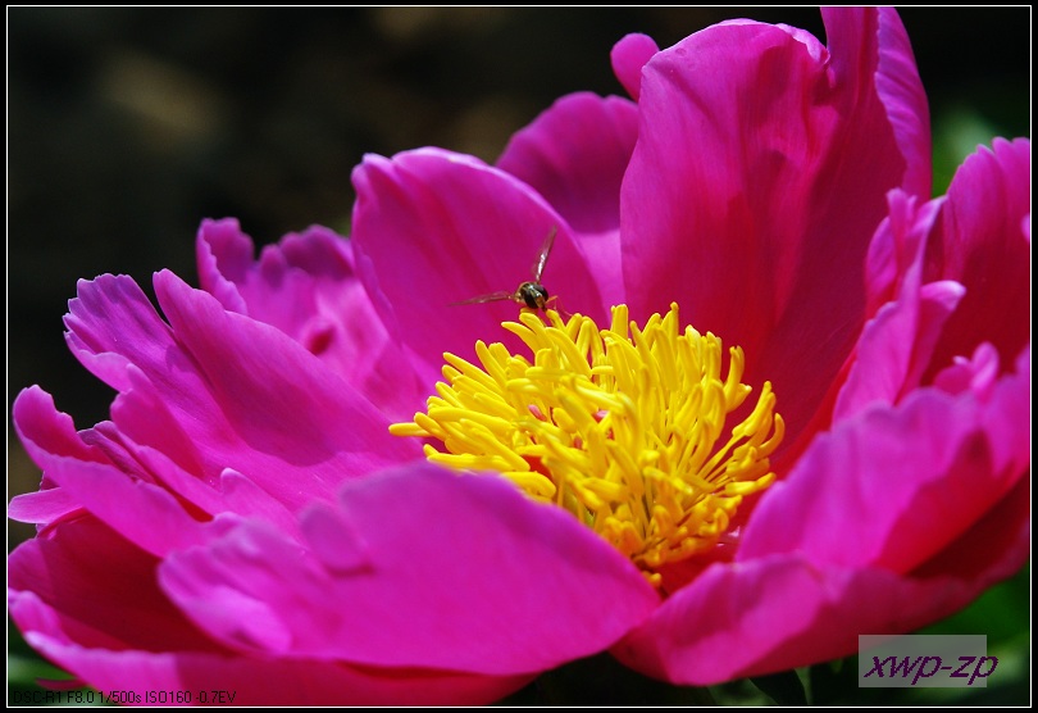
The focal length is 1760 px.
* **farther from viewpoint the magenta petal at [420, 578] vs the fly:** fly
